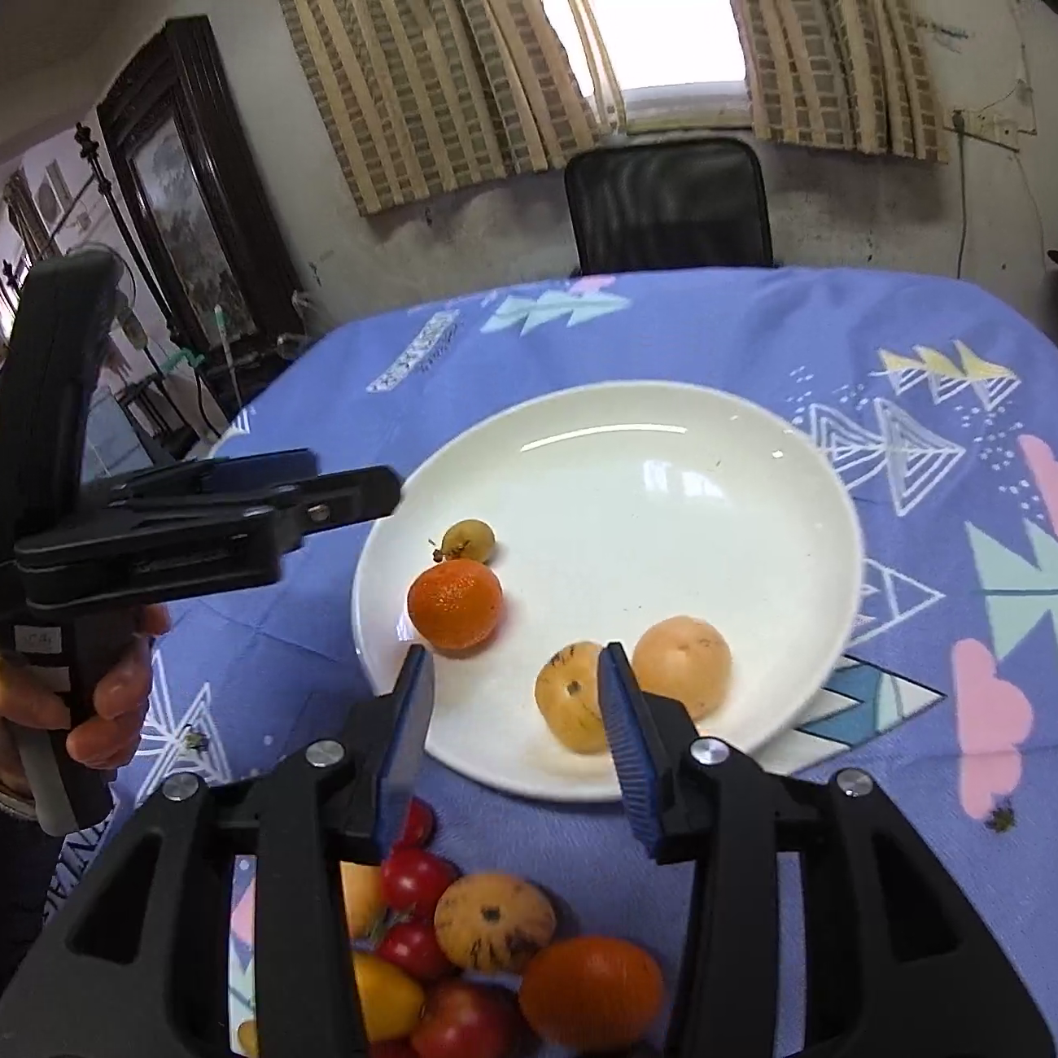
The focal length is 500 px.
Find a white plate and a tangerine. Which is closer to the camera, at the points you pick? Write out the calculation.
White plate: at (635, 504), depth ≈ 28.0 cm
Tangerine: at (453, 601), depth ≈ 22.3 cm
Depths: 22.3 < 28.0
Answer: tangerine
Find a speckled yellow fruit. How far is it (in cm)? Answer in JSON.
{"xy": [566, 681], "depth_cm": 18.4}
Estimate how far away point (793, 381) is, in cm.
32.1
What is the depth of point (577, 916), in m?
0.148
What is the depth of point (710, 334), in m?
0.387
